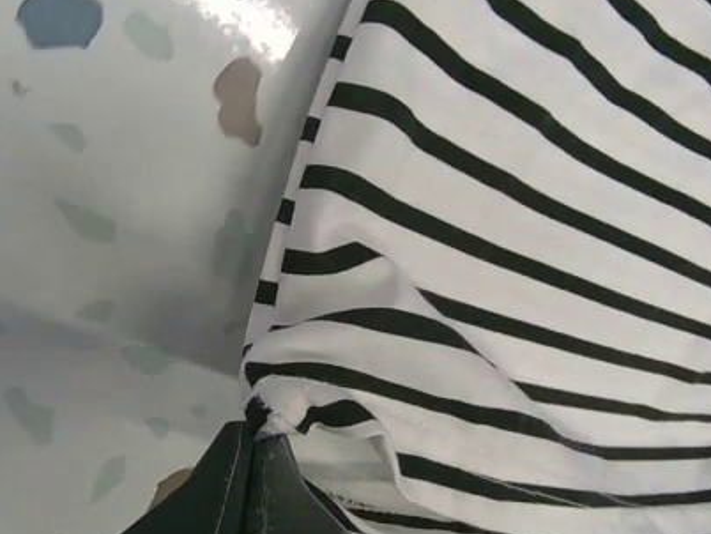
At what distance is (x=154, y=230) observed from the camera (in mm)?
157

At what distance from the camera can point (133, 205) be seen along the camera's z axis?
0.15m

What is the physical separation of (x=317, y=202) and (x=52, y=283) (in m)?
0.07

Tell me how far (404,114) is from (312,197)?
31mm

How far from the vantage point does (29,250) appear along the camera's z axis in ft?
0.47

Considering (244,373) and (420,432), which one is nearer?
(244,373)

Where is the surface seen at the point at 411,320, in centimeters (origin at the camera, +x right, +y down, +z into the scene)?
(1.5, 1.6, 19.8)

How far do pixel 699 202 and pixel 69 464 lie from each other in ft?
0.70

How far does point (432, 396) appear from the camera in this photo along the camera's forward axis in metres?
0.21

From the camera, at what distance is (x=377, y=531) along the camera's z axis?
22.7 centimetres

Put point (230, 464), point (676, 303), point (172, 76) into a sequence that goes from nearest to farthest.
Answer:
1. point (230, 464)
2. point (172, 76)
3. point (676, 303)

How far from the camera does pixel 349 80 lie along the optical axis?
0.541 feet

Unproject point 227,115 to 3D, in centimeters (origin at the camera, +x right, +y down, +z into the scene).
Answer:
(-2.9, -3.4, 15.7)

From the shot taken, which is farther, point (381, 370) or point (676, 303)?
point (676, 303)

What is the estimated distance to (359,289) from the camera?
186 mm

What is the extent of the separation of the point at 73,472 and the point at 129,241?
0.209 feet

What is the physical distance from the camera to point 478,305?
213 millimetres

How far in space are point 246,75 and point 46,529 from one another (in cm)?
12.6

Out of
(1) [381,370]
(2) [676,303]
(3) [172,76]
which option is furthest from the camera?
(2) [676,303]

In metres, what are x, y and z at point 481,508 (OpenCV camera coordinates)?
(0.045, 0.086, 0.244)

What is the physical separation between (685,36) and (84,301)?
0.18m

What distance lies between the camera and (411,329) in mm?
199

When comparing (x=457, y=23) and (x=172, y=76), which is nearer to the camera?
(x=172, y=76)
